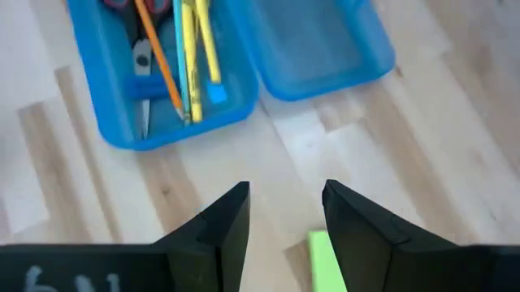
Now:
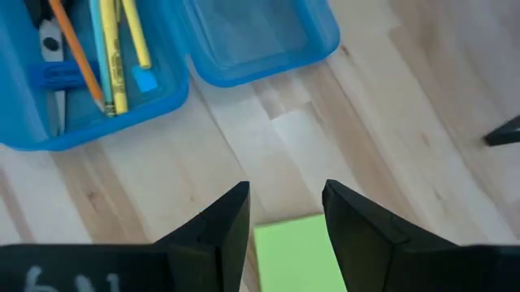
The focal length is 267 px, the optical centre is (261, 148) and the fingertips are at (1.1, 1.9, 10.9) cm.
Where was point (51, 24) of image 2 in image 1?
[143, 43]
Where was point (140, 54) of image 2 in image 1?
[212, 70]
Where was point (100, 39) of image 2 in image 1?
[181, 56]
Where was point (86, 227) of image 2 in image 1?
[160, 220]
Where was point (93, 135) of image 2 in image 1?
[171, 139]
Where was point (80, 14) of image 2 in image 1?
[168, 34]
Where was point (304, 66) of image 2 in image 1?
[359, 84]
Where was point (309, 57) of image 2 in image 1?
[364, 77]
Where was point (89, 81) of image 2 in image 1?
[172, 92]
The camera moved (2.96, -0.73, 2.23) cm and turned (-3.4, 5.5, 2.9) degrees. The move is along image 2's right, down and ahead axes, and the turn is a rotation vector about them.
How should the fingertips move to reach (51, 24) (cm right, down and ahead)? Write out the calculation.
In image 1: (143, 43)
Lens distortion: small
Without the rotation = (143, 43) rotated by (3.4, -5.5, -2.9) degrees = (101, 26)
Parallax in x = 101 − 51 = 50 px
Pixels from centre = 101 − 261 = -160 px
Depth = (focal length × move right − pixels from centre × move ahead) ÷ parallax = (267 × 2.96 − (-160) × 2.23) ÷ 50 = (790.32 − (-356.8)) ÷ 50 = 1147.12 ÷ 50 = 22.9 cm
Right of the camera ≈ -18.3 cm
Down from the camera ≈ -10.9 cm
From the fingertips = (right, down, depth) − fingertips = (-18.3, -10.9, 22.9) − (1.1, 1.9, 10.9) = (-19.4, -12.8, 12.0) cm
Between the fingers? no
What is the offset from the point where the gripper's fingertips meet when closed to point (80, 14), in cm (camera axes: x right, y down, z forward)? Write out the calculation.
In image 1: (168, 34)
Lens distortion: small
Without the rotation = (168, 34) rotated by (3.4, -5.5, -2.9) degrees = (128, 15)
Parallax in x = 128 − 80 = 48 px
Pixels from centre = 128 − 261 = -133 px
Depth = (focal length × move right − pixels from centre × move ahead) ÷ parallax = (267 × 2.96 − (-133) × 2.23) ÷ 48 = (790.32 − (-296.59)) ÷ 48 = 1086.91 ÷ 48 = 22.6 cm
Right of the camera ≈ -15.5 cm
Down from the camera ≈ -11.6 cm
From the fingertips = (right, down, depth) − fingertips = (-15.5, -11.6, 22.6) − (1.1, 1.9, 10.9) = (-16.6, -13.5, 11.7) cm
Between the fingers? no
